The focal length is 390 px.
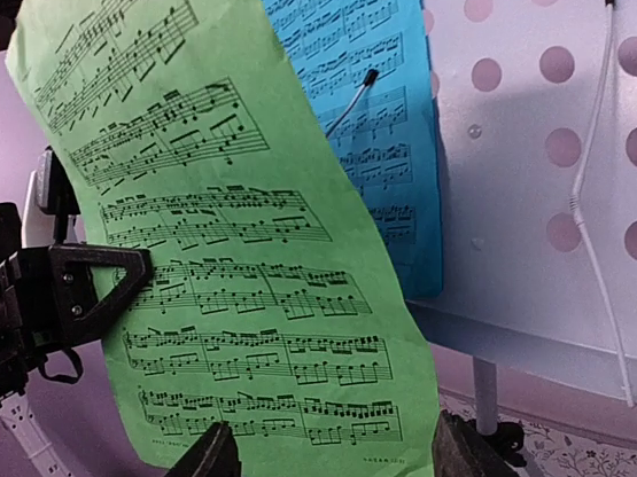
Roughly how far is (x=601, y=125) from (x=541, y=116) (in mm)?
33

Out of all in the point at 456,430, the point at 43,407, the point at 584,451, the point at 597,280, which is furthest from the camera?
the point at 43,407

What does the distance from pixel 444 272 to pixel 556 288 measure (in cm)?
7.4

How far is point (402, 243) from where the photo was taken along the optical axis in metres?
0.26

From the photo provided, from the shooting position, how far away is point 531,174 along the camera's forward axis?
0.18m

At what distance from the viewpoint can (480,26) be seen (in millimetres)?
188

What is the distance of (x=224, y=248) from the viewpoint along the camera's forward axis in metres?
0.18

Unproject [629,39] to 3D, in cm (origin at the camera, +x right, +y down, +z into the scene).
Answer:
(14.3, -9.2, 12.4)

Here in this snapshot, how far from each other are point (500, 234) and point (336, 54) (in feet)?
0.61

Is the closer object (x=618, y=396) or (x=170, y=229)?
(x=618, y=396)

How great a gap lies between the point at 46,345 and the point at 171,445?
0.10 meters

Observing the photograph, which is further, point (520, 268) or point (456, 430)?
point (520, 268)

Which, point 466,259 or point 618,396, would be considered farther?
point 466,259

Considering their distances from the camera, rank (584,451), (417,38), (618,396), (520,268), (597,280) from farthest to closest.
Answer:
(584,451), (417,38), (520,268), (597,280), (618,396)

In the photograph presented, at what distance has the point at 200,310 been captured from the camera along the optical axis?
0.636 feet

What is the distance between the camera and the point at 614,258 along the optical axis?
150 mm

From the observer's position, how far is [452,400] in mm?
781

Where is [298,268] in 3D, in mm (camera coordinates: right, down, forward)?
(-8, 13, 162)

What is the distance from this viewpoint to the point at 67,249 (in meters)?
0.21

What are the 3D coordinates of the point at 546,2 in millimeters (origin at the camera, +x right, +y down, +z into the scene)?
(117, -122, 153)

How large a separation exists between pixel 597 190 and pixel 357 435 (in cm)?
16.3

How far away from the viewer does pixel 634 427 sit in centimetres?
47.7

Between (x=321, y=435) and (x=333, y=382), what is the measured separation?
0.03 m
